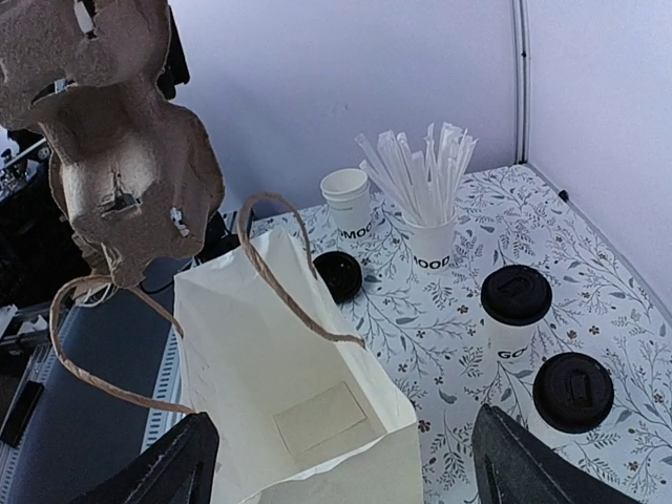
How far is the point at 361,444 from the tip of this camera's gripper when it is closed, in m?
0.359

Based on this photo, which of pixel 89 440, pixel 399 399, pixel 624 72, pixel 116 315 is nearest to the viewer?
pixel 399 399

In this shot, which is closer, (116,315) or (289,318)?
(289,318)

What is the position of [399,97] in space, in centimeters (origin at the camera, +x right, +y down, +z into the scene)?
(14.1, -34.8, 76.0)

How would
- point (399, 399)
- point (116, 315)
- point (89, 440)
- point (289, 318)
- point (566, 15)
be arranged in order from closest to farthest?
point (399, 399) → point (289, 318) → point (89, 440) → point (566, 15) → point (116, 315)

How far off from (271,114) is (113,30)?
2.279ft

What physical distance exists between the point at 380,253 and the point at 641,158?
508 millimetres

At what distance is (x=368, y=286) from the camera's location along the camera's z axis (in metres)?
0.608

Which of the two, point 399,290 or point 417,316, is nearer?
point 417,316

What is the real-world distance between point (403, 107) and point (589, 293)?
0.560 m

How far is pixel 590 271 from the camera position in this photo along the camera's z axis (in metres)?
0.510

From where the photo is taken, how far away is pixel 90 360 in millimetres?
593

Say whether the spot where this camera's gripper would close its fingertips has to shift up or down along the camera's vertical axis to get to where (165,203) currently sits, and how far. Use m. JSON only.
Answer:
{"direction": "up", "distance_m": 0.074}

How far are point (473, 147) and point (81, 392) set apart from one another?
0.813m

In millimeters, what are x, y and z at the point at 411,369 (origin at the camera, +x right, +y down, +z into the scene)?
(101, 164, 468)

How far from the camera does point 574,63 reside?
0.524m

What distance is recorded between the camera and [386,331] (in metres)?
0.528

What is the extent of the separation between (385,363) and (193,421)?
431 mm

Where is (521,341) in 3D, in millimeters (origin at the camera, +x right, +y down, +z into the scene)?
(228, 114, 395)

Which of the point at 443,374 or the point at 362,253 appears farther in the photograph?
the point at 362,253

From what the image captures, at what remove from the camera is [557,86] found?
2.009ft

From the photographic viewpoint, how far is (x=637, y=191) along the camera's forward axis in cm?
45.7

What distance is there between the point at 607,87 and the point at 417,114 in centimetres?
43.7

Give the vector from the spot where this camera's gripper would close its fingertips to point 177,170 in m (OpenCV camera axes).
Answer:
(-0.078, -0.090, 0.065)

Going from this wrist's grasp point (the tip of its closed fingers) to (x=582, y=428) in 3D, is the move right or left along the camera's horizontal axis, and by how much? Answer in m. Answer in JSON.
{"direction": "right", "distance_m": 0.224}

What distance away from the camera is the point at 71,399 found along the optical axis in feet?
1.705

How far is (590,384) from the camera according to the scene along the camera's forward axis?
266 millimetres
